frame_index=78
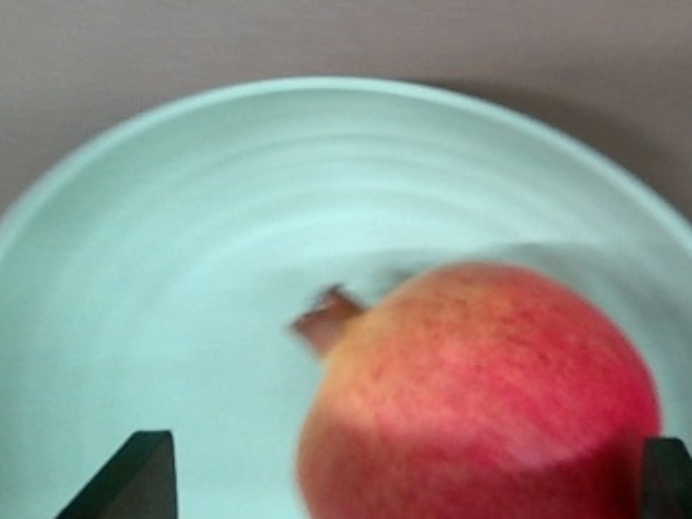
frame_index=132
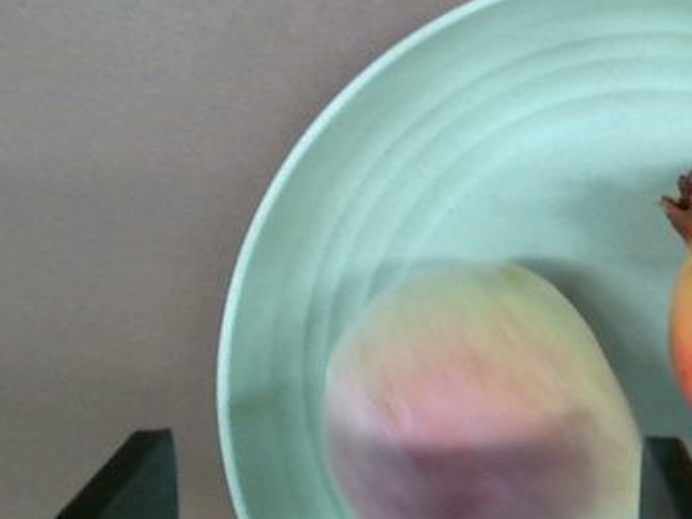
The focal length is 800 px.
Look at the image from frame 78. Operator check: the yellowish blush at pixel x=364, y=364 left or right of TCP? Left, that's it.
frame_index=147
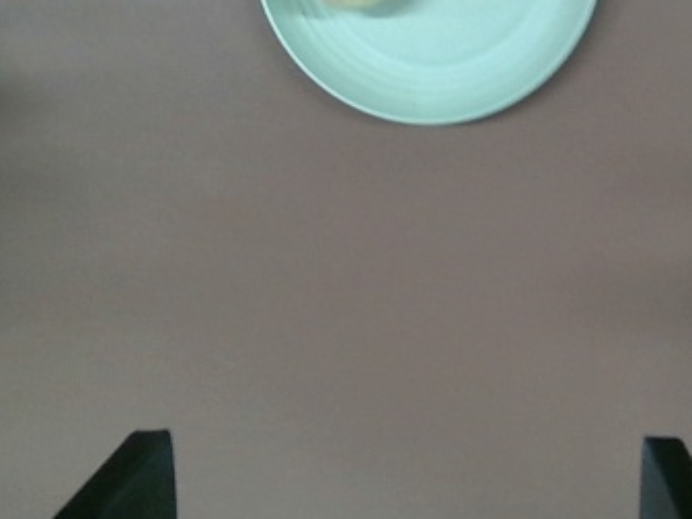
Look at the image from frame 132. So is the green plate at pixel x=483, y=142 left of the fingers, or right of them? Confirmed: right.
